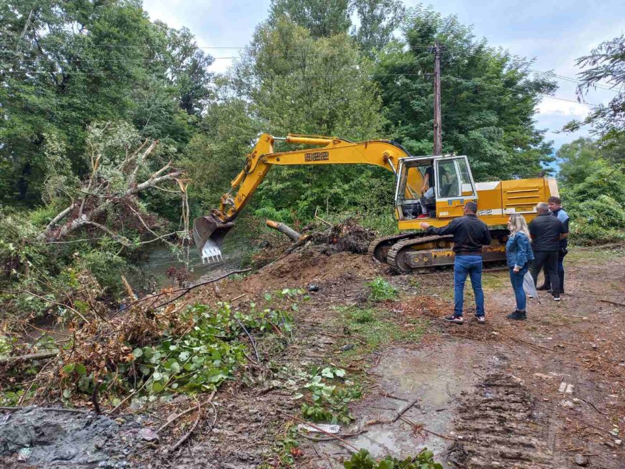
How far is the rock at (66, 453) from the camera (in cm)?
291.4
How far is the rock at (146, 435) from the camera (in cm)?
315.2
